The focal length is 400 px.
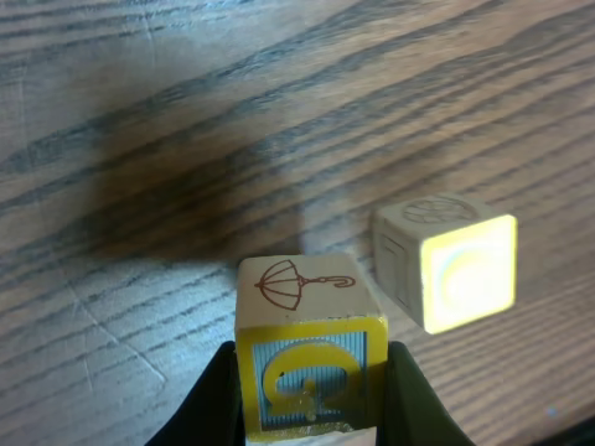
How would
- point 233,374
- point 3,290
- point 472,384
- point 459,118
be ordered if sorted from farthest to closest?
point 472,384
point 459,118
point 3,290
point 233,374

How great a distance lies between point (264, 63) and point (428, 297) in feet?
0.25

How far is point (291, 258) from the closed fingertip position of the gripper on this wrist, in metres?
0.03

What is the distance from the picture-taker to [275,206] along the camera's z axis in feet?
0.40

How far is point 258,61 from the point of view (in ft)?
0.35

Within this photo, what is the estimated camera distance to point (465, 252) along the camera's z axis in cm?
10.7

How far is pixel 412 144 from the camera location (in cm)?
12.6

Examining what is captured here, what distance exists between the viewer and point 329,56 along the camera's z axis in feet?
0.37

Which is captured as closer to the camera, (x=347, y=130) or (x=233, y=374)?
(x=233, y=374)

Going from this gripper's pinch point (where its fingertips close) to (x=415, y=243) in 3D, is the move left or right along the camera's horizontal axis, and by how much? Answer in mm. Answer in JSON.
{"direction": "right", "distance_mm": 30}

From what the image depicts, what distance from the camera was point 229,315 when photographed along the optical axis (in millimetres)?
127

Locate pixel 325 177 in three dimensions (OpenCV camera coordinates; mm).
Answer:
(9, -14, 122)

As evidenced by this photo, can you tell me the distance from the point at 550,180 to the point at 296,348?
0.404 feet

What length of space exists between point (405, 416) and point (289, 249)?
0.227ft

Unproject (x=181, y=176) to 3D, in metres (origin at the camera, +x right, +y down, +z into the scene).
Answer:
(-0.032, -0.013, 0.111)

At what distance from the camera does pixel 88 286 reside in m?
0.11

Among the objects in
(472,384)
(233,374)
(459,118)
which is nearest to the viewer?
(233,374)

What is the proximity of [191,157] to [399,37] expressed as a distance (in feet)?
0.23

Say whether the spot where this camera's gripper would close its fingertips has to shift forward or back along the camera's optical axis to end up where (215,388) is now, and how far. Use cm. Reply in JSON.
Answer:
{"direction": "back", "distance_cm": 2.3}

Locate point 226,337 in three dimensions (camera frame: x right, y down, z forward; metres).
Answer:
(-0.023, 0.037, 0.129)

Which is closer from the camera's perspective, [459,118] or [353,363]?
[353,363]

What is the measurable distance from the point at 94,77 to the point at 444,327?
0.11 m

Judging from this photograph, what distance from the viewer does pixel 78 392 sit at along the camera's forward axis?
121 mm

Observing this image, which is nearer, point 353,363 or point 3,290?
point 353,363

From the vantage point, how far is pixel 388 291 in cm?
12.9

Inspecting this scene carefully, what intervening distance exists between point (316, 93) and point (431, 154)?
1.72 inches

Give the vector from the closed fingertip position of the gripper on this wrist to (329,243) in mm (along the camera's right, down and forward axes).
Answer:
(9, -27, 34)
